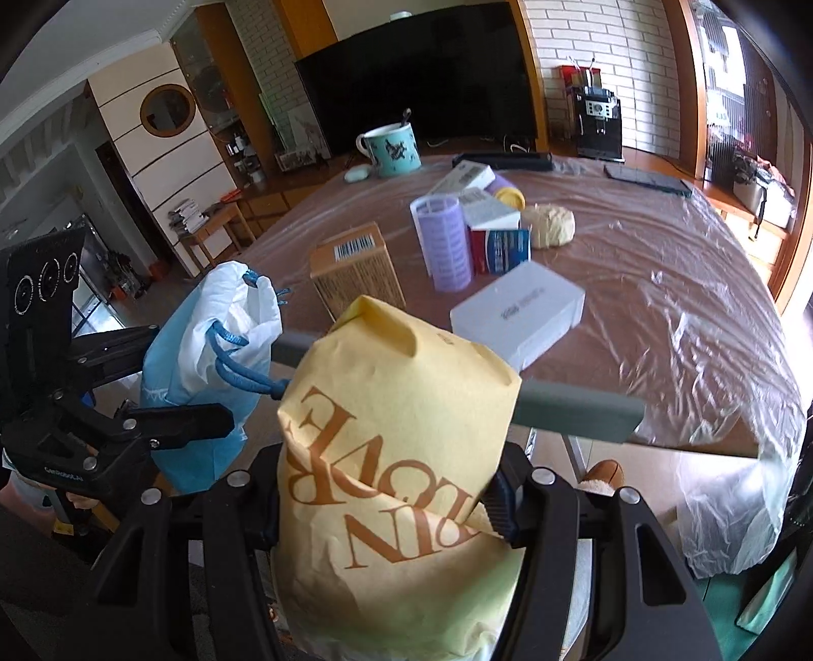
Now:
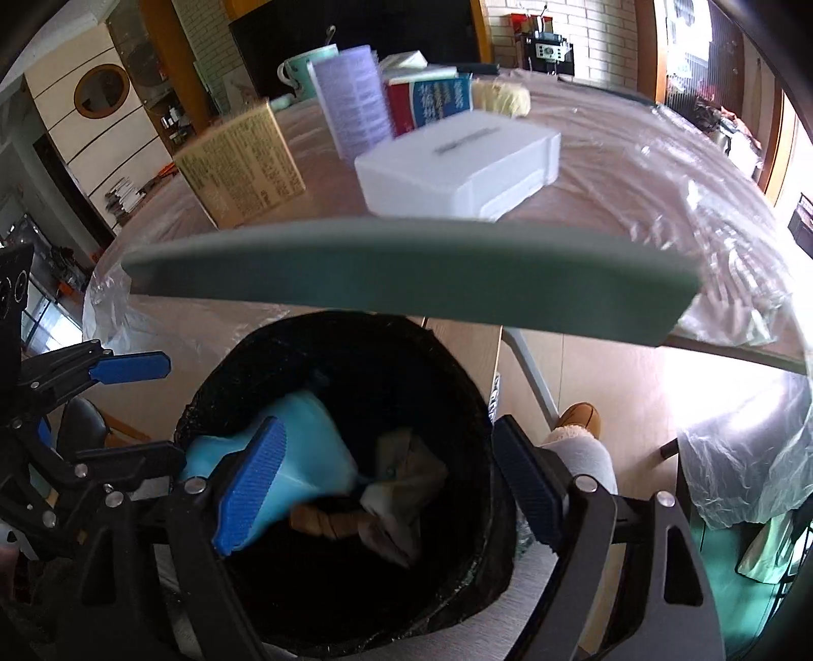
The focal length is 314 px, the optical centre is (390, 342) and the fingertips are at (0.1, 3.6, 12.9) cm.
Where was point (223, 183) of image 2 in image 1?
[347, 298]
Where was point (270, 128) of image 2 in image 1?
[386, 264]
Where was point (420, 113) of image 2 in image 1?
[492, 254]
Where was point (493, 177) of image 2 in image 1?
[534, 340]
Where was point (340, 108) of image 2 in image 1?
[435, 249]
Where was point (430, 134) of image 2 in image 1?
[499, 293]
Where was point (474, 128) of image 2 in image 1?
[528, 289]
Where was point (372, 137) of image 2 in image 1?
[456, 272]
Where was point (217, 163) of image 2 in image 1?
[344, 285]
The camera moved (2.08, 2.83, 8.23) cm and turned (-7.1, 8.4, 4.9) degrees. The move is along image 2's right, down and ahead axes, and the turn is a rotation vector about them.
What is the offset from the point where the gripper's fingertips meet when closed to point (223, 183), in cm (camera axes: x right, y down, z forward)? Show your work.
Same point in image 1: (347, 298)
Lens distortion: too large to triangulate
Depth ≈ 13.3 cm
Right of the camera ≈ -8.8 cm
Down from the camera ≈ -8.4 cm
Offset = (right, down, depth) - fingertips = (-8.8, -8.4, 13.3) - (0.1, 3.6, 12.9) = (-8.9, -12.0, 0.4) cm
Would the fingertips close on that exact spot? no
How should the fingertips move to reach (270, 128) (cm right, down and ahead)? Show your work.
Same point in image 1: (386, 264)
Lens distortion: too large to triangulate
Depth ≈ 12.2 cm
Right of the camera ≈ -6.0 cm
Down from the camera ≈ -10.7 cm
Offset = (right, down, depth) - fingertips = (-6.0, -10.7, 12.2) - (0.1, 3.6, 12.9) = (-6.1, -14.3, -0.7) cm
Would the fingertips close on that exact spot? no
